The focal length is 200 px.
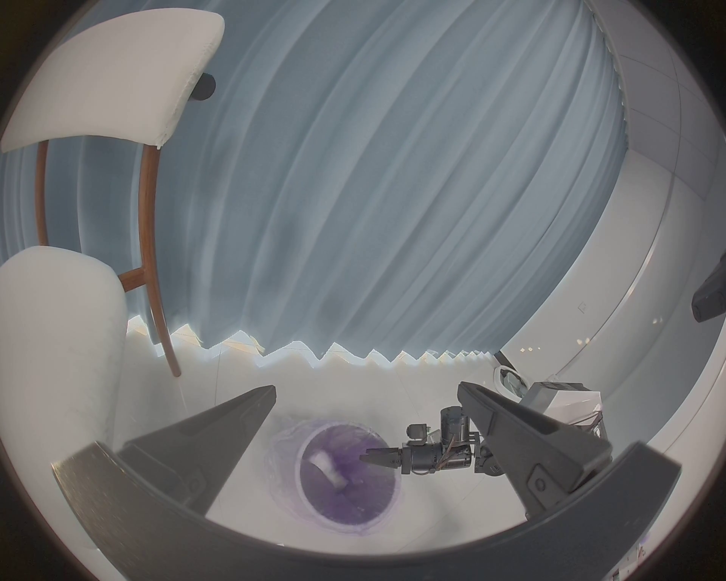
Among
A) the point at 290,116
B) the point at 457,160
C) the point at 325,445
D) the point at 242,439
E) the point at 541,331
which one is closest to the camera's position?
the point at 242,439

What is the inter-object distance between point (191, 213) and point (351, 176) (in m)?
0.391

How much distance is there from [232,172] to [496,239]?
834mm

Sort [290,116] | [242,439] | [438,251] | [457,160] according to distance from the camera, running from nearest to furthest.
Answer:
1. [242,439]
2. [290,116]
3. [457,160]
4. [438,251]

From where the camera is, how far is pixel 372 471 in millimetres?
352

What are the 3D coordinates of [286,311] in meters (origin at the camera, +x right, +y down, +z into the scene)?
(-0.229, 0.057, 0.552)

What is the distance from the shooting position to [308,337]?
2.466 ft

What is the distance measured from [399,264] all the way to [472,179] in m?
0.367

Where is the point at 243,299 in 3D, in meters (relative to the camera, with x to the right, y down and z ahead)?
(-0.379, 0.023, 0.560)

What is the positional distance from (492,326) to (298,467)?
139.4cm

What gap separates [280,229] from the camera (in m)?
0.472

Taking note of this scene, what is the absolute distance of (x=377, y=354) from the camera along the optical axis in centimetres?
100.4

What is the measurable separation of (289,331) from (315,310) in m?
0.119

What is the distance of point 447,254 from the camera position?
0.628 m

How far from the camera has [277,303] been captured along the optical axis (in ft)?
1.725

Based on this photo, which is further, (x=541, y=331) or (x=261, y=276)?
(x=541, y=331)

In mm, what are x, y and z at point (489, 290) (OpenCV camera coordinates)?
(646, -6, 907)

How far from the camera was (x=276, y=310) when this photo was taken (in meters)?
0.535

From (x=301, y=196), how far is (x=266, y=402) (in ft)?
1.471

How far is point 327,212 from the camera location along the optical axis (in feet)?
1.338

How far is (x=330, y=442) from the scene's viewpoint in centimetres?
38.2

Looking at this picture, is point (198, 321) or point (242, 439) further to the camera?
point (198, 321)

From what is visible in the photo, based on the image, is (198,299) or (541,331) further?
(541,331)
